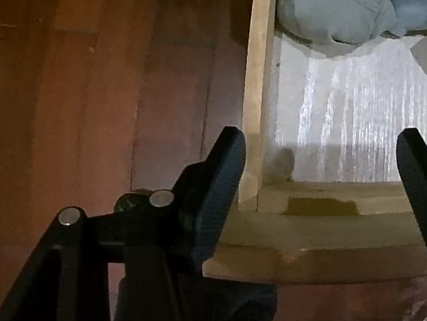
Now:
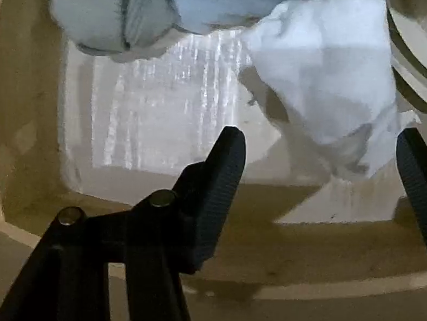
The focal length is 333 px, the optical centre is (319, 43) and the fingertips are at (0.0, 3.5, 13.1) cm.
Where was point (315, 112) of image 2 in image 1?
out of view
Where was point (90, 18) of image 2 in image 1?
[344, 15]
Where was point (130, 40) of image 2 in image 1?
[370, 34]
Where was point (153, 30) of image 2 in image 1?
[382, 29]
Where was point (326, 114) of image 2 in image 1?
out of view
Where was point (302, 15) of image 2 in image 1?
out of view
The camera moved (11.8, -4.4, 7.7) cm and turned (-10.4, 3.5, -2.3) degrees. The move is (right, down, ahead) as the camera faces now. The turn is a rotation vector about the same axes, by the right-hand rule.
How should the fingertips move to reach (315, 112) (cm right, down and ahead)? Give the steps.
In image 1: out of view, so can't triangulate
Estimated depth ≈ 13.8 cm
Right of the camera = (x - centre x) · depth / focal length = (315 - 319) · 13.8 / 333 = -0.2 cm
Down from the camera = (y - centre y) · depth / focal length = (112 - 43) · 13.8 / 333 = 2.9 cm
Offset = (right, down, depth) - fingertips = (-0.2, 2.9, 13.8) - (0.0, 3.5, 13.1) = (-0.2, -0.6, 0.7) cm
Between the fingers? maybe
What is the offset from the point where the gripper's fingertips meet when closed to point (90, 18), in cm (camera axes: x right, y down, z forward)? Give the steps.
In image 1: (344, 15)
Lens distortion: too large to triangulate
Estimated depth ≈ 13.8 cm
Right of the camera ≈ -11.5 cm
Down from the camera ≈ -1.2 cm
Offset = (right, down, depth) - fingertips = (-11.5, -1.2, 13.8) - (0.0, 3.5, 13.1) = (-11.5, -4.7, 0.7) cm
Between the fingers? no
